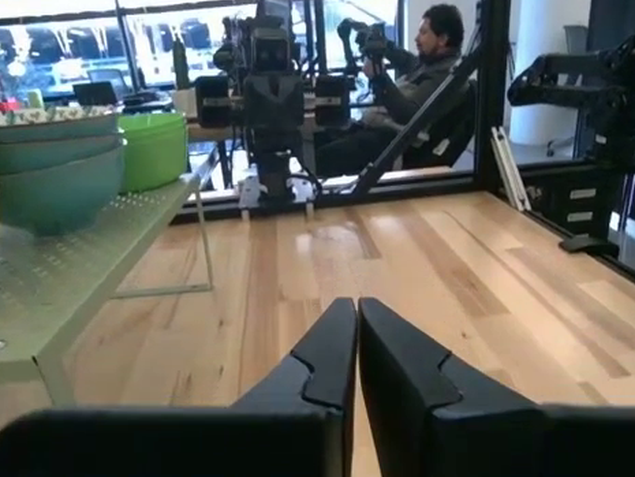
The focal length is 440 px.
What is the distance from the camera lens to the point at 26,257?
28.6 cm

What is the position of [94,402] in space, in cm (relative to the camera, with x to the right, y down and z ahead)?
(-18.0, 13.2, 35.2)

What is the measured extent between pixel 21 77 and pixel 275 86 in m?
3.626

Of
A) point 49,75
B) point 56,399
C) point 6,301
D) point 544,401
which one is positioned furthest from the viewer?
point 49,75

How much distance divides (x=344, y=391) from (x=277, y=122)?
1.713ft

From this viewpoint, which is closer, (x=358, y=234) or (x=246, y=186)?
(x=358, y=234)

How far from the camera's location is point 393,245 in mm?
594

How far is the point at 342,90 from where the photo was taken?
0.572 m

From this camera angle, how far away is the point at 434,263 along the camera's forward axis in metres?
0.531

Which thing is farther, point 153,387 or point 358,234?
point 358,234

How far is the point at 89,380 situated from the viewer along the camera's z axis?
14.94 inches

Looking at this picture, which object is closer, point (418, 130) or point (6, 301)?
point (6, 301)

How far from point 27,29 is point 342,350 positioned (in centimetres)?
404.2

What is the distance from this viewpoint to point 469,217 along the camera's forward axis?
66.2 cm

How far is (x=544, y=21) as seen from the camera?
325.7 centimetres

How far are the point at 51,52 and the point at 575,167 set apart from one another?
3676 mm

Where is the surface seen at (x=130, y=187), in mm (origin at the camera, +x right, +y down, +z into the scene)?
(-173, -47, 409)

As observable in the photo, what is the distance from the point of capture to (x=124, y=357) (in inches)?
16.04

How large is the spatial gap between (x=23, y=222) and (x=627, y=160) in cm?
88.1

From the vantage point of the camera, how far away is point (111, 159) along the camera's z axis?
1.031 ft

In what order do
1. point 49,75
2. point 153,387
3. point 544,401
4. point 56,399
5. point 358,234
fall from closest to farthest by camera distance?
point 56,399 < point 544,401 < point 153,387 < point 358,234 < point 49,75

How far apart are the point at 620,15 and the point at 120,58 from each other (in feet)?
10.655

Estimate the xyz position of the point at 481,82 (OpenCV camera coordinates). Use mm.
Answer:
(259, -246, 699)
